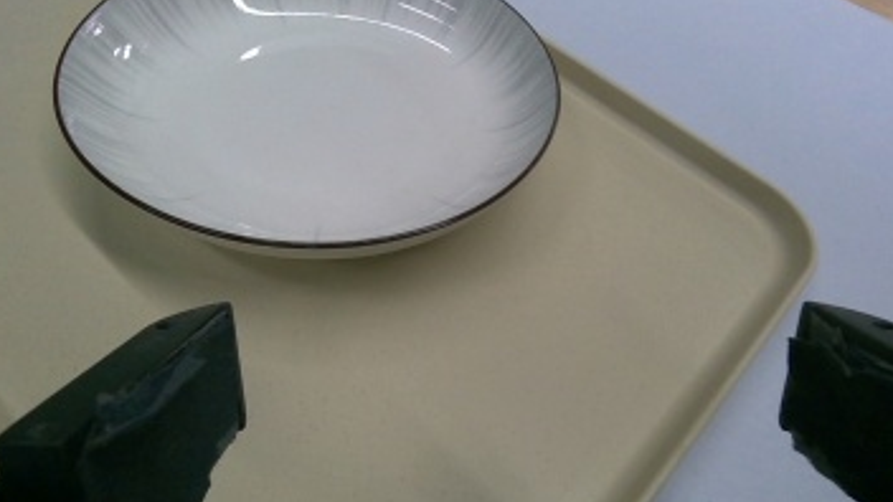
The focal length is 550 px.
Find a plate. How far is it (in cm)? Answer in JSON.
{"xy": [308, 110], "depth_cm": 24.1}
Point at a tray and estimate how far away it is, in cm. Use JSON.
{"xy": [435, 414], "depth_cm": 17.4}
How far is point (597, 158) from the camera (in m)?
0.249
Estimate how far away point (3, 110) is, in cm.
22.2
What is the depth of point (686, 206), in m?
0.239
